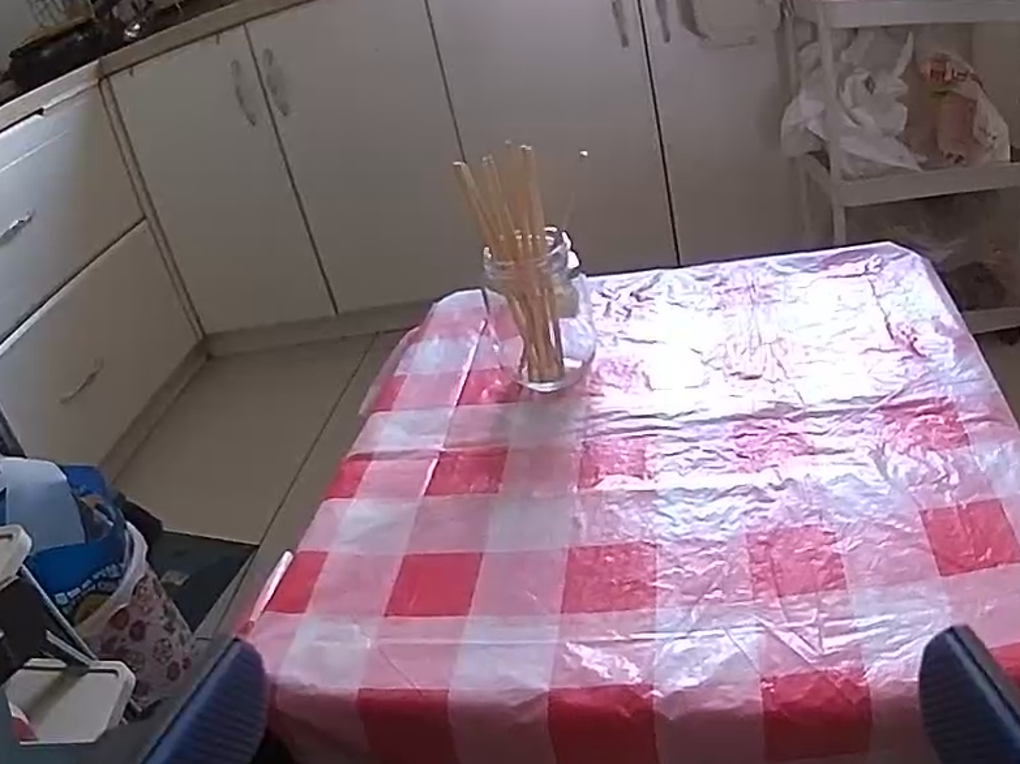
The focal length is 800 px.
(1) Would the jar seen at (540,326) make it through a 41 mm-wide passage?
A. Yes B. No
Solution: B.
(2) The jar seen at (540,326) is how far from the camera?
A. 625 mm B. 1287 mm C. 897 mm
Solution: A.
